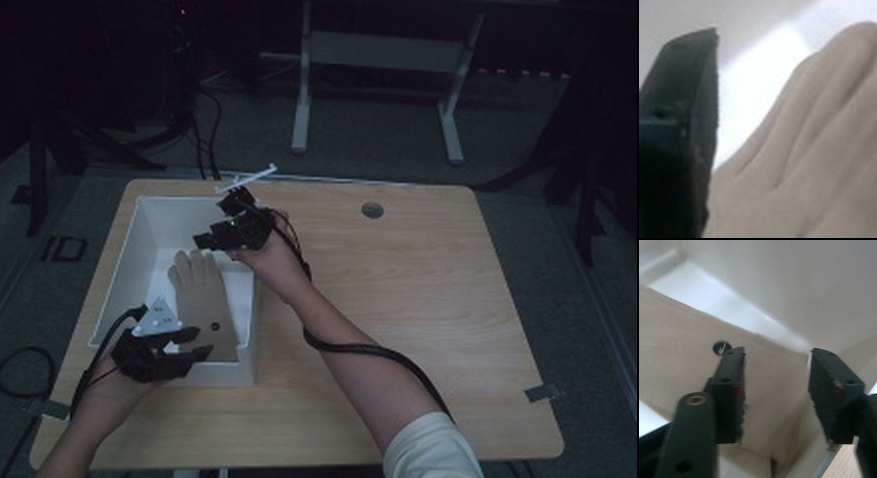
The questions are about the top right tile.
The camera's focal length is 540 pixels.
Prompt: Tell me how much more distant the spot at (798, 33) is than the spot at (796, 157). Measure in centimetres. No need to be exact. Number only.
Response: 6

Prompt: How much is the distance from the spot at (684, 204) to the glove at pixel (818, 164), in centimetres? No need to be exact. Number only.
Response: 14

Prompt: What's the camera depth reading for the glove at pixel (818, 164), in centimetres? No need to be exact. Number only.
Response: 22

